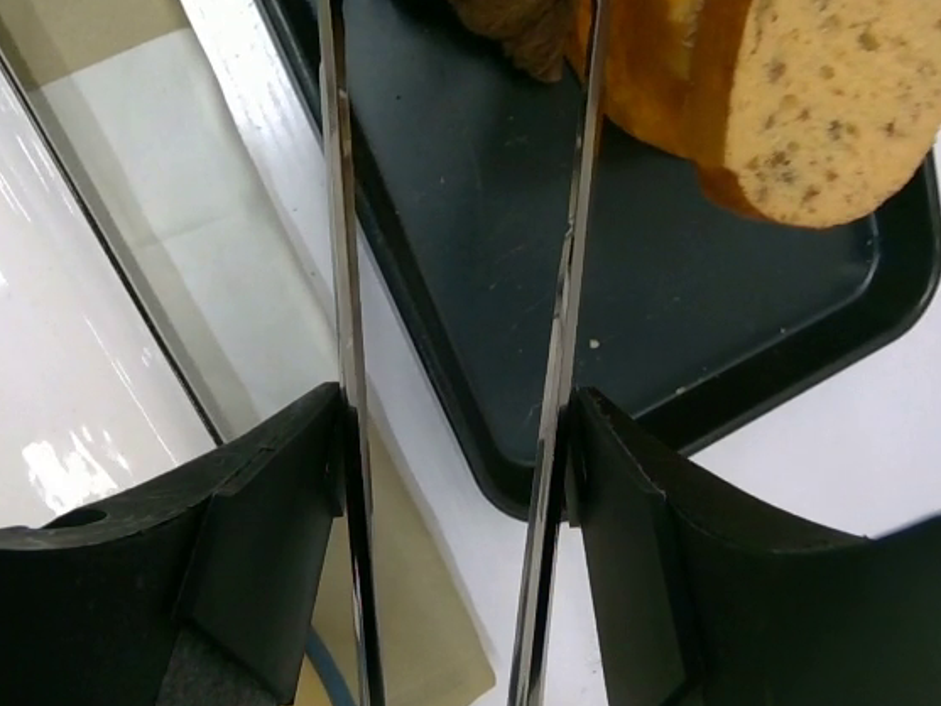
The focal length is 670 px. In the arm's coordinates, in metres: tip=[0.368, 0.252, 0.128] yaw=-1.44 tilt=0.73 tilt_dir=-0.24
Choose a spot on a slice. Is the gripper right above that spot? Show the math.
Slice: at (842, 24)
Where the gripper would land: (377, 310)
Gap right in the picture: about 0.098 m
Gap up in the picture: about 0.086 m
Picture right, in the arm's axes = (cos(yaw), sin(yaw)) = (cos(-1.44), sin(-1.44)) = (0.130, -0.991)
Picture up, in the arm's axes = (-sin(yaw), cos(yaw)) = (0.991, 0.130)
Move = gap right * picture right + gap up * picture up = 0.098 * (0.130, -0.991) + 0.086 * (0.991, 0.130) = (0.098, -0.086) m
Goal = tip + move = (0.368, 0.252) + (0.098, -0.086) = (0.466, 0.166) m
Distance to move = sqrt(0.098^2 + (-0.086)^2) = 0.130 m
Lined up (within 0.02 m)? 0.130 >= 0.02, so no
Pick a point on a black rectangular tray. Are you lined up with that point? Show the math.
Black rectangular tray: at (717, 314)
Where the gripper would land: (377, 310)
Gap right in the picture: about 0.154 m
Gap up in the picture: about -0.011 m
Picture right, in the arm's axes = (cos(yaw), sin(yaw)) = (cos(-1.44), sin(-1.44)) = (0.130, -0.991)
Picture up, in the arm's axes = (-sin(yaw), cos(yaw)) = (0.991, 0.130)
Move = gap right * picture right + gap up * picture up = 0.154 * (0.130, -0.991) + (-0.011) * (0.991, 0.130) = (0.009, -0.154) m
Goal = tip + move = (0.368, 0.252) + (0.009, -0.154) = (0.377, 0.098) m
Distance to move = sqrt(0.009^2 + (-0.154)^2) = 0.154 m
Lined up (within 0.02 m)? 0.154 >= 0.02, so no
